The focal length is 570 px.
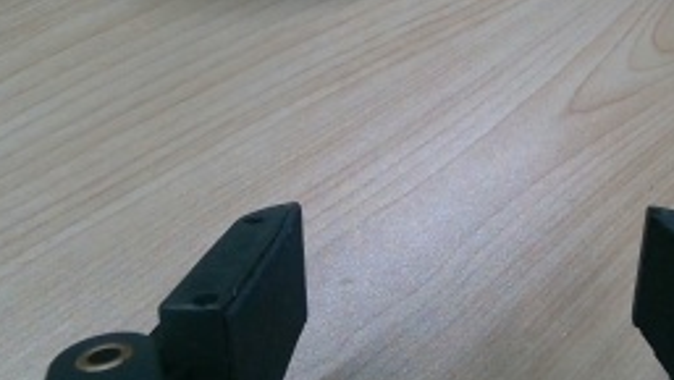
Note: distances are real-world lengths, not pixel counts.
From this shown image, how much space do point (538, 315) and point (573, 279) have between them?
13 millimetres

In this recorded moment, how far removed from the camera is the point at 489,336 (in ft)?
0.397

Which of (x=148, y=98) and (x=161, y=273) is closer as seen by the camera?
(x=161, y=273)

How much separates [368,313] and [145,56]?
109 millimetres

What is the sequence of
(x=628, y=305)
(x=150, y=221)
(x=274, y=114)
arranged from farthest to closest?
(x=274, y=114), (x=150, y=221), (x=628, y=305)

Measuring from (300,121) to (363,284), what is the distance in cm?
5.4

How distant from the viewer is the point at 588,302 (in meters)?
0.124

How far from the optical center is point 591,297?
0.125 meters

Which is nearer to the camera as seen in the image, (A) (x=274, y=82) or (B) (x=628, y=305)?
(B) (x=628, y=305)

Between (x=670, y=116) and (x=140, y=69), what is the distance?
0.519ft

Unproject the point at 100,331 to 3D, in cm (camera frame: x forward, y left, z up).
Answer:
(12.9, 5.0, -3.1)

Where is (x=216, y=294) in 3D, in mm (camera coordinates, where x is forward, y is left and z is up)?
(71, 14, -13)

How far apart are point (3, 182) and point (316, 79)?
0.279 ft

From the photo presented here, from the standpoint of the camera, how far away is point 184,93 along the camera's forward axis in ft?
0.568

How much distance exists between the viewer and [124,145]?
0.161 m

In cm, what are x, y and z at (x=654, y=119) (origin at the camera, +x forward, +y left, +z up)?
(15.8, -9.4, 2.1)

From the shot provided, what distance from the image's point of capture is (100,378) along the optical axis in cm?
6.5

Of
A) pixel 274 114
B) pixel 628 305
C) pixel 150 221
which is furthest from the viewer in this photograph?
pixel 274 114

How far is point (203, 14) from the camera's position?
195 millimetres

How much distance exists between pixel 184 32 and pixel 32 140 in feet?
0.181

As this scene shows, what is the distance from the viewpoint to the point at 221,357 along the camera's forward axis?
0.069m

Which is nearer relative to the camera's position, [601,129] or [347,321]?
[347,321]

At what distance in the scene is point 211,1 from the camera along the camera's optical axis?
20.0 cm
